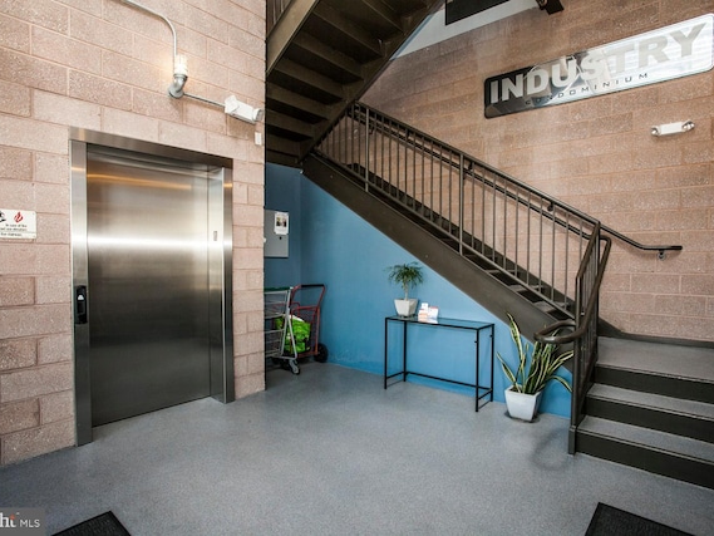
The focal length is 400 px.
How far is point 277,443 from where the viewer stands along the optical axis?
2.92m

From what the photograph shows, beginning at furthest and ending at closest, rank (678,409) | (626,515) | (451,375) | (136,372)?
(451,375) → (136,372) → (678,409) → (626,515)

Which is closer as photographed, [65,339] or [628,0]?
[65,339]

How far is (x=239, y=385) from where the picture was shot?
3.84 m

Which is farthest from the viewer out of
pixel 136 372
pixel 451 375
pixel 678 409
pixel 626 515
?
pixel 451 375

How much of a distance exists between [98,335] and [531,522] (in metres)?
3.26

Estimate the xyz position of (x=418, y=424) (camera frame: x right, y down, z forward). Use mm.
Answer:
(501, 1275, 3260)

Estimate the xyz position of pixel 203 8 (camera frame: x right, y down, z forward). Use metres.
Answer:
(-1.30, -2.21, 3.42)

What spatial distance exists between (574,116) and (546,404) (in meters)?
2.89

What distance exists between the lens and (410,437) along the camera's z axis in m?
3.03

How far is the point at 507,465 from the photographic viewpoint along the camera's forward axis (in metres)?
2.63

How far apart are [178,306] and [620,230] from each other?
424 centimetres

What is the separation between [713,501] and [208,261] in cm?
397

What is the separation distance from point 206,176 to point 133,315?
139 centimetres

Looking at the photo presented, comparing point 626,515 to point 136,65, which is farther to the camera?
point 136,65

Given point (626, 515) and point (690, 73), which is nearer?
point (626, 515)

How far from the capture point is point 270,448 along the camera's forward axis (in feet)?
9.33

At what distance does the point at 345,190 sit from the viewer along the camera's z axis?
4935 millimetres

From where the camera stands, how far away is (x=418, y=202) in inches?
206

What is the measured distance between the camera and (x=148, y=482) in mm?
2414

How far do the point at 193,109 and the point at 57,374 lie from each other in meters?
2.27

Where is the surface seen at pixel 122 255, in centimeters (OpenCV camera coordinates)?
(-192, -10, 330)

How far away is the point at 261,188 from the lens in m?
3.96
